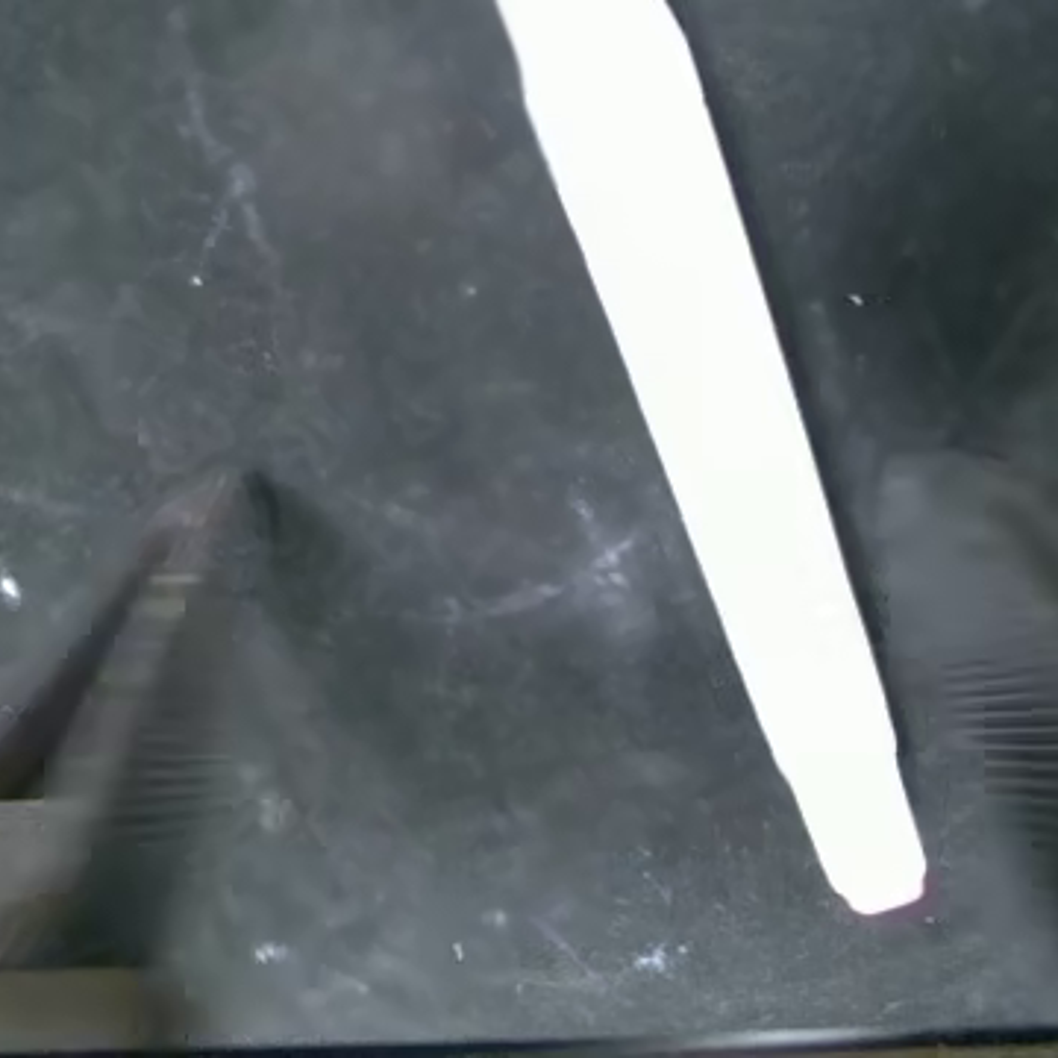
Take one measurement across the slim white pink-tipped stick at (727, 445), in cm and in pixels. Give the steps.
Real size ≈ 1.8 cm
Endpoints: (662, 466), (808, 420)
Size in pixels = √((808 - 662)² + (466 - 420)²) = 153 px
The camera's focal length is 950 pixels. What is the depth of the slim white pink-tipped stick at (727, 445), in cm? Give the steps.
Distance from the camera = focal length · real size / size in pixels = 950 · 1.8 / 153 = 11.2 cm
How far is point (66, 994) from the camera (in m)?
0.063
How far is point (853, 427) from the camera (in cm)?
11.7
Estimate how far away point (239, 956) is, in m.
0.154
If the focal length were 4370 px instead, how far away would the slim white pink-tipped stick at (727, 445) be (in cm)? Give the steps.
Distance from the camera = focal length · real size / size in pixels = 4370 · 1.8 / 153 = 51.4 cm
